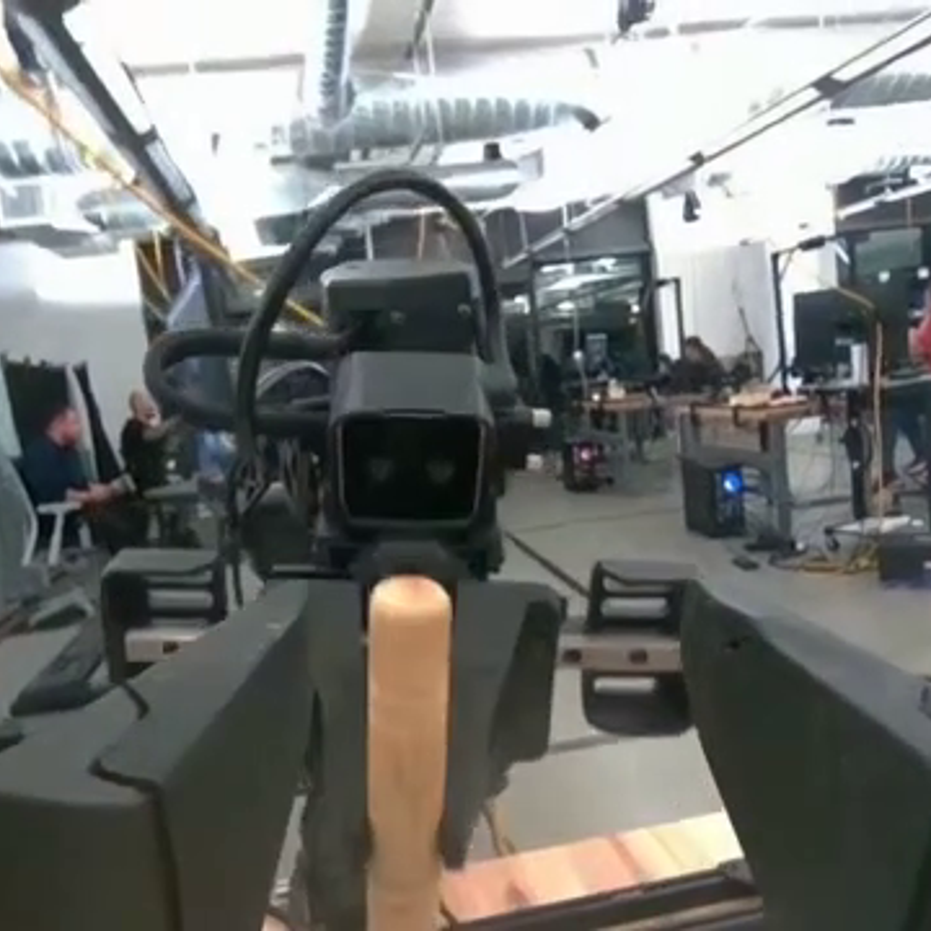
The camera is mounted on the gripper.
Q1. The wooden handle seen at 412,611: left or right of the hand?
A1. Left.

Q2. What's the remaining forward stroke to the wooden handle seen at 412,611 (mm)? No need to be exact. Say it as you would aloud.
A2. Forty-six millimetres.

